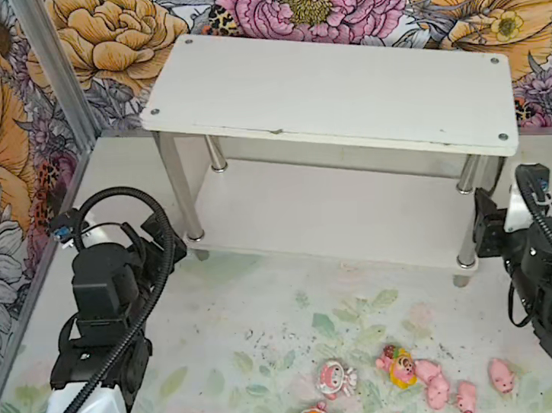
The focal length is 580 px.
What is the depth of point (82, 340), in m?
0.62
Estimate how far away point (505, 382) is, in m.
0.87
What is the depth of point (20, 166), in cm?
100.3
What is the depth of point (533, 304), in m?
0.69
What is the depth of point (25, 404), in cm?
86.4
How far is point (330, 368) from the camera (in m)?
0.87
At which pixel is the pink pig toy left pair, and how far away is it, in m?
(437, 389), 0.853 m
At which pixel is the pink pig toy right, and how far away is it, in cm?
(500, 374), 88.3 cm
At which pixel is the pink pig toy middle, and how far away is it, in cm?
(467, 392), 87.7 cm
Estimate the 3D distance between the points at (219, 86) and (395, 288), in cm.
45.0
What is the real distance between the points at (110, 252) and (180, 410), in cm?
35.5
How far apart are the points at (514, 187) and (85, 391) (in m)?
0.53
